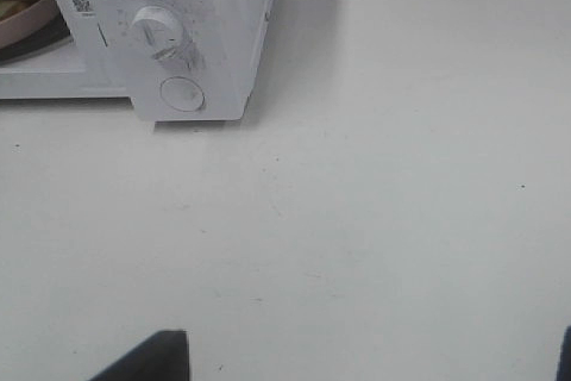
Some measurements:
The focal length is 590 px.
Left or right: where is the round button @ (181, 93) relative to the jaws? left
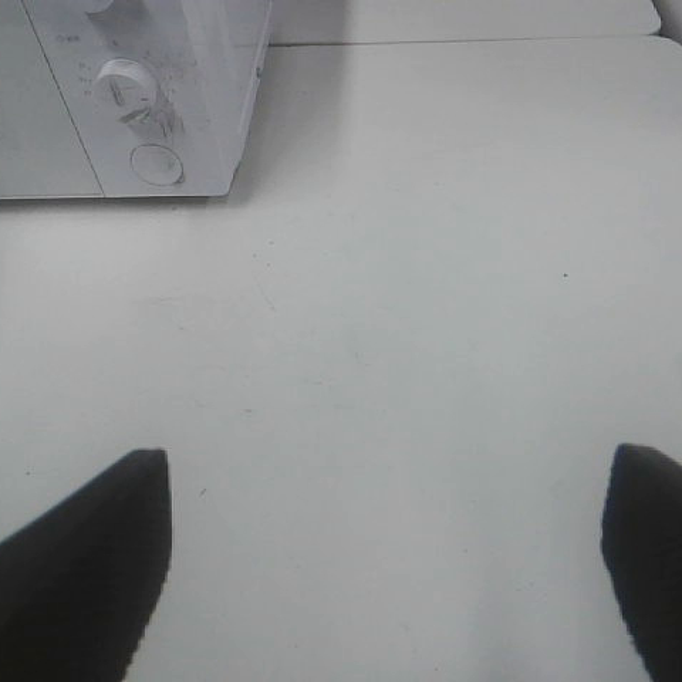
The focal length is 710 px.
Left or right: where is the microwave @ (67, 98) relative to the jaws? left
